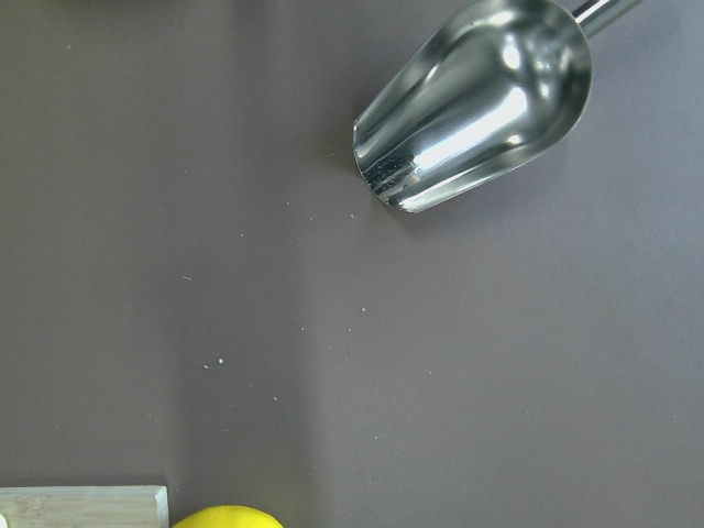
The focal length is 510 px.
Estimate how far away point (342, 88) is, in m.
0.337
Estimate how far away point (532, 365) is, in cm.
33.8
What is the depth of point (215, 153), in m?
0.341
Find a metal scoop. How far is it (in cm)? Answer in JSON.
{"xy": [497, 87], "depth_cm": 30.9}
